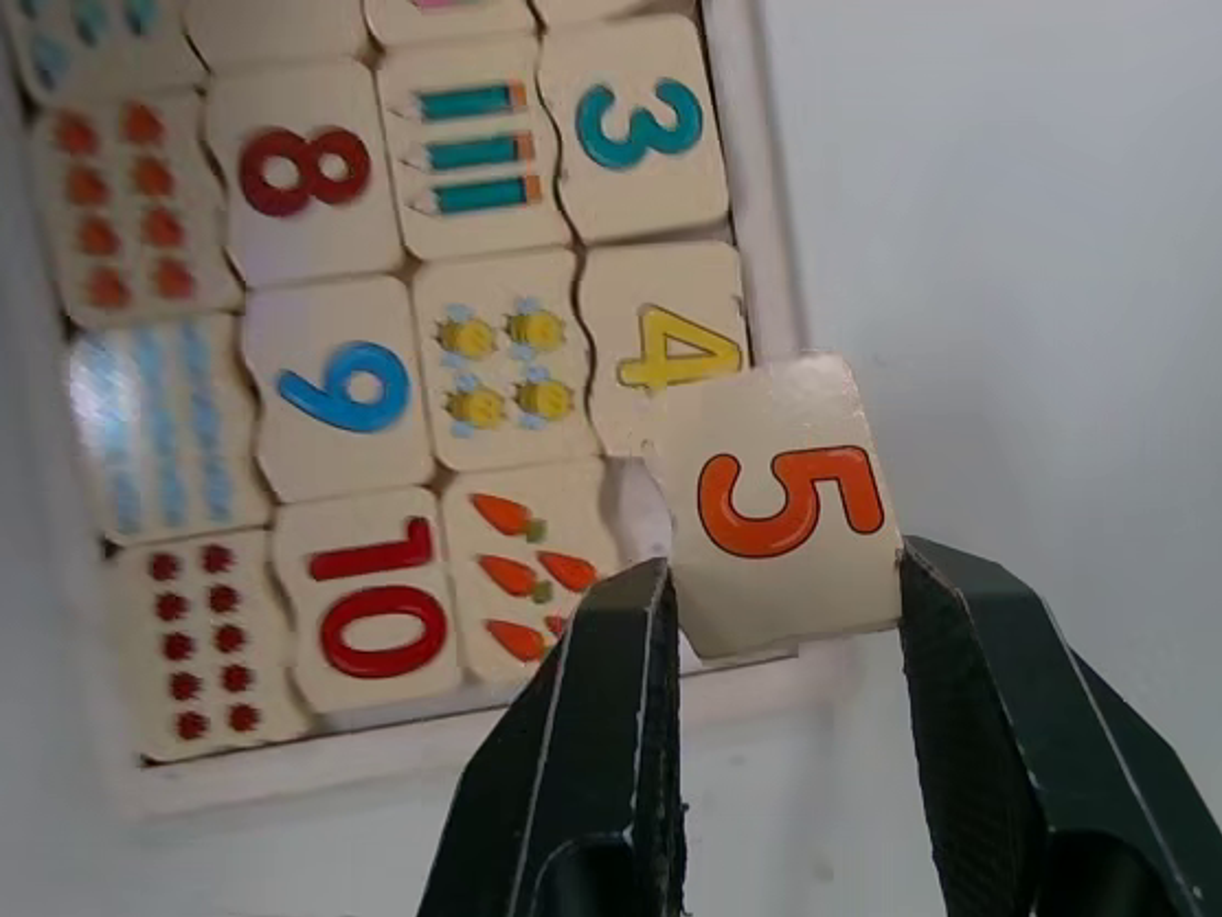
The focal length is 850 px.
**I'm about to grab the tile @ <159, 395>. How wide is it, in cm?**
2.8 centimeters

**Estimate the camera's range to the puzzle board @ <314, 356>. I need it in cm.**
14.0 centimeters

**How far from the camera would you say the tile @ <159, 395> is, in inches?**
5.5 inches

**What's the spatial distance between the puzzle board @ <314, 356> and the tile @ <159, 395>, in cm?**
2.6 centimeters

